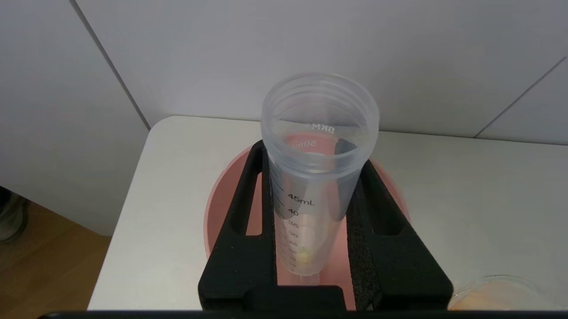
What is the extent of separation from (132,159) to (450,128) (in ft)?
1.465

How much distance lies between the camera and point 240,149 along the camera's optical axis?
0.322 metres

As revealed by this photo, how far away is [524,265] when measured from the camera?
271 mm

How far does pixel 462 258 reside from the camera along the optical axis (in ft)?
0.896

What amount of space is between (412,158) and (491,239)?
0.109m

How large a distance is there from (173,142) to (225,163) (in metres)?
0.066

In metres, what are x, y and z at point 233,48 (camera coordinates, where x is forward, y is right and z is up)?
(0.246, -0.041, 0.094)

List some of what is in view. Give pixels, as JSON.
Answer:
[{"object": "bowl", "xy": [222, 208]}]

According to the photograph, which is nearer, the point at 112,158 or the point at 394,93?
the point at 394,93

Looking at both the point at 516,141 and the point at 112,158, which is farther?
the point at 112,158

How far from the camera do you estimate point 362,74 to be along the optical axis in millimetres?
267

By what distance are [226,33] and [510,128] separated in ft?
1.092

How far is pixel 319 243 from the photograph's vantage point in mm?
126

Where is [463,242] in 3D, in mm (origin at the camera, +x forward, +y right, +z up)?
(280, 180, -84)

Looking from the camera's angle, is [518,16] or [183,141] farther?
[183,141]

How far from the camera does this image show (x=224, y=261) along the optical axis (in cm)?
7.2

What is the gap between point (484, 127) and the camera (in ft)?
1.083

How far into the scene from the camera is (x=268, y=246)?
76 mm
